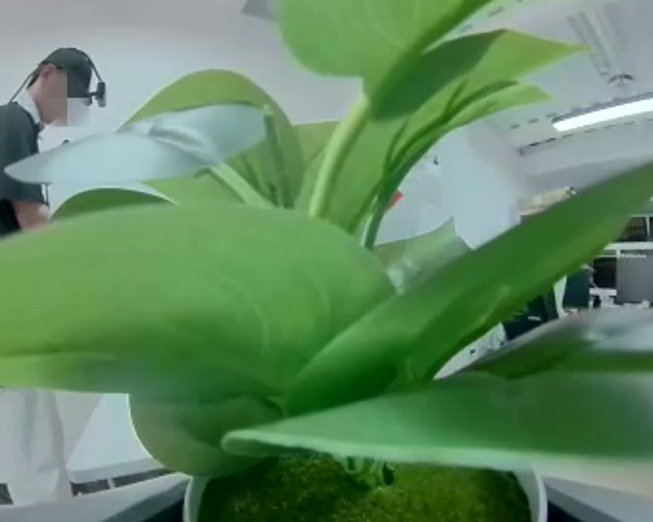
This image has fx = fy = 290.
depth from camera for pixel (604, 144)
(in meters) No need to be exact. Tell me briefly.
In camera coordinates, pixel (604, 144) has a depth of 2.31 meters.
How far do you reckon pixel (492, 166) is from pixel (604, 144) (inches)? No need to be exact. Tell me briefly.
A straight line from pixel (492, 166) to pixel (604, 144) would be 50 inches long.
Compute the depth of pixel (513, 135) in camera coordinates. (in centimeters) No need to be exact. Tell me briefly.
The estimated depth of pixel (513, 135) from the camera is 297 centimeters.
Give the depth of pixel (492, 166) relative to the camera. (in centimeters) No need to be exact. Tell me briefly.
In camera coordinates, pixel (492, 166) has a depth of 271 centimeters.
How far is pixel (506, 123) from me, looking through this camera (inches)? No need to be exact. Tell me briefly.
From the lens, pixel (506, 123) is about 114 inches away.
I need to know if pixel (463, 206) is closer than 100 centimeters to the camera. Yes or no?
No
